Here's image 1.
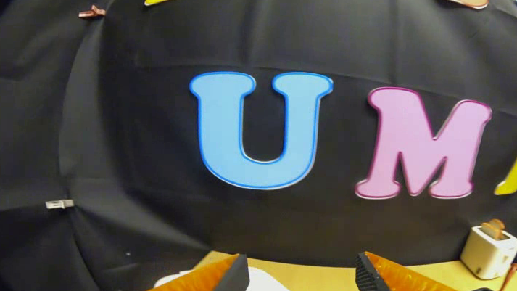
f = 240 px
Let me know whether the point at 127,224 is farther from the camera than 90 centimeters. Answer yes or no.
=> No.
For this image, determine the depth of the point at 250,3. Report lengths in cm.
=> ~48.9 centimeters.
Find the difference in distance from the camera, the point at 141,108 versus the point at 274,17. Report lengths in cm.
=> ~12.4 centimeters.
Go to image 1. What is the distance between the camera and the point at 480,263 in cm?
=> ~38.0 centimeters.
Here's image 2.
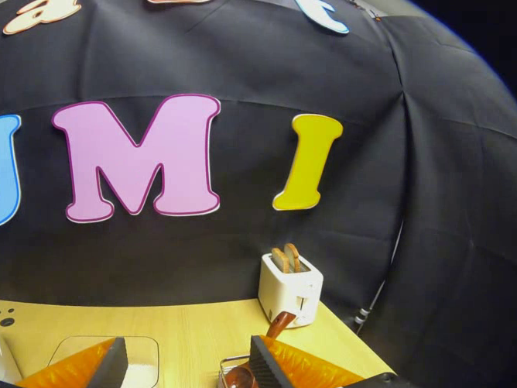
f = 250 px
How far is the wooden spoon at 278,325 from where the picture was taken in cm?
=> ~35.4 centimeters.
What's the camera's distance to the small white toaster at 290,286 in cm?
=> ~55.1 centimeters.
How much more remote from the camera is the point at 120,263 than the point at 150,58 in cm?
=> ~9.3 centimeters.
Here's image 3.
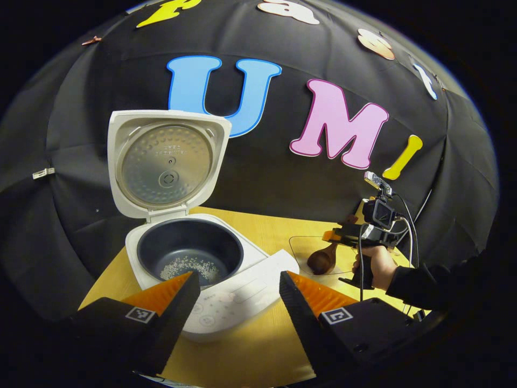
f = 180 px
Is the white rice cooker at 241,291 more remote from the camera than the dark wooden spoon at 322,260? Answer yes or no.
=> No.
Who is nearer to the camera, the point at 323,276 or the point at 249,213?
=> The point at 323,276.
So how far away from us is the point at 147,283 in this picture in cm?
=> ~18.1 centimeters.
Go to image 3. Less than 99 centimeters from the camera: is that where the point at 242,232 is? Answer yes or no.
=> Yes.
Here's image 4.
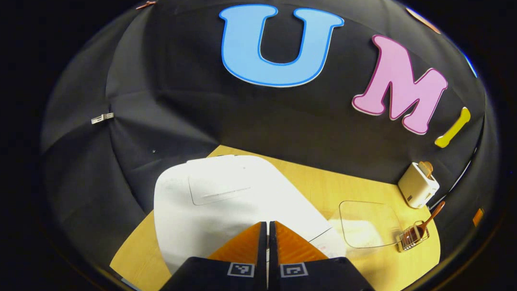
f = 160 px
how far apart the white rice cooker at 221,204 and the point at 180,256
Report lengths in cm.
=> ~10.4 centimeters.
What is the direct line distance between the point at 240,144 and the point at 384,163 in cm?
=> ~61.4 centimeters.
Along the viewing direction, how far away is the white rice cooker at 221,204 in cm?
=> ~19.8 centimeters.
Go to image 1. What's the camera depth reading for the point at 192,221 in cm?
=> ~66.1 centimeters.
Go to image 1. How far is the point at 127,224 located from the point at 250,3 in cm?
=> ~83.2 centimeters.
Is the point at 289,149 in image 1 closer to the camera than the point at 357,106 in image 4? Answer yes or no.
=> No.
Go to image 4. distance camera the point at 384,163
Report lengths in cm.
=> ~47.4 centimeters.
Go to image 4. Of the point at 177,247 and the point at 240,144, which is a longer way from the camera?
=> The point at 240,144.
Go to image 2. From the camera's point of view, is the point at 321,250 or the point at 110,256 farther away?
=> The point at 321,250.
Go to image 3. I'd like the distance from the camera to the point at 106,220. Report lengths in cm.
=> ~51.6 centimeters.
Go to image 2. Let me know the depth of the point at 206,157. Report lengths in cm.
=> ~53.0 centimeters.
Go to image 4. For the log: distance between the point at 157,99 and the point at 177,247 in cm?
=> ~60.3 centimeters.
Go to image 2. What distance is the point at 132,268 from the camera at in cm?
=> ~54.2 centimeters.
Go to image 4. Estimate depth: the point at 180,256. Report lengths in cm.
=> ~11.0 centimeters.
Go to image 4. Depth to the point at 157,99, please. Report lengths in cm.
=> ~50.0 centimeters.
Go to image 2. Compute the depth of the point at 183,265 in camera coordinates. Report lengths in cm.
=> ~59.7 centimeters.
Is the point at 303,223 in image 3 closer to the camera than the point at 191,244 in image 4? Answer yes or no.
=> No.
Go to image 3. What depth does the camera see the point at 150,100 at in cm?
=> ~37.9 centimeters.
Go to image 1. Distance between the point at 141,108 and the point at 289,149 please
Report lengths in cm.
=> ~44.1 centimeters.
